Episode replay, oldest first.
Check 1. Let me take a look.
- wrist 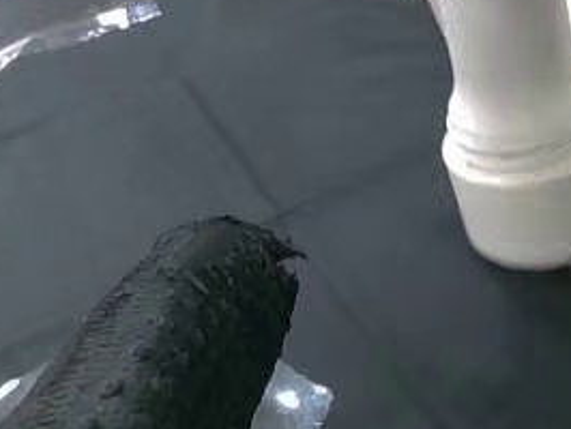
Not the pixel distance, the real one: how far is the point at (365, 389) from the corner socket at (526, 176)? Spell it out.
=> Eight centimetres
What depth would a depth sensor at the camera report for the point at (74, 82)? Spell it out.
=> Fifty-five centimetres
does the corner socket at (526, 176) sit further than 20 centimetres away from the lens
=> Yes
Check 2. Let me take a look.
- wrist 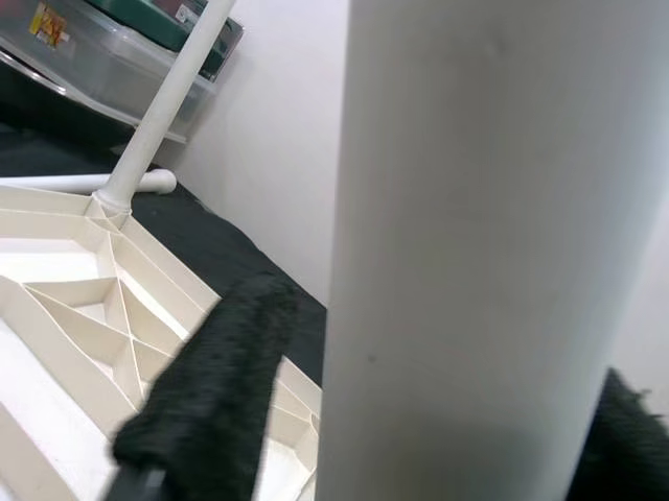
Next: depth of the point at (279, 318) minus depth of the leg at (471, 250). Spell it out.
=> Three centimetres
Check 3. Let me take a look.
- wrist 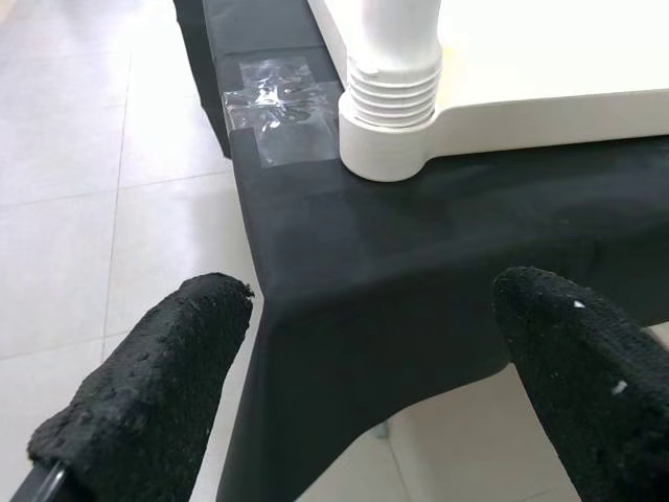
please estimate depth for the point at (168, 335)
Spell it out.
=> Seven centimetres
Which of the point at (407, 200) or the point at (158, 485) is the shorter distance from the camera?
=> The point at (158, 485)
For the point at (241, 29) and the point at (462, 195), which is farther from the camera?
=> The point at (241, 29)
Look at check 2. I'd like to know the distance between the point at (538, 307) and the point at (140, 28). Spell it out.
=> Eighty-one centimetres
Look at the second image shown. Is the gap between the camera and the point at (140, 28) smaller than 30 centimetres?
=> No
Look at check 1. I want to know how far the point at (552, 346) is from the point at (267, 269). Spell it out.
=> Seventeen centimetres
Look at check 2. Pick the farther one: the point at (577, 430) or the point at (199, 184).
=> The point at (199, 184)
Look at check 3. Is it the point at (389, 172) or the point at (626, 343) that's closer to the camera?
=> The point at (626, 343)
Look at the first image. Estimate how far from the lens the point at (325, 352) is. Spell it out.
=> Twenty-eight centimetres
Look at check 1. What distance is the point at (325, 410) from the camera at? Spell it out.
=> Twenty-six centimetres
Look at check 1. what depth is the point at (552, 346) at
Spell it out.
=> Twenty-five centimetres
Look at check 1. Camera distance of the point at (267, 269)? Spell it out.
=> Ten centimetres
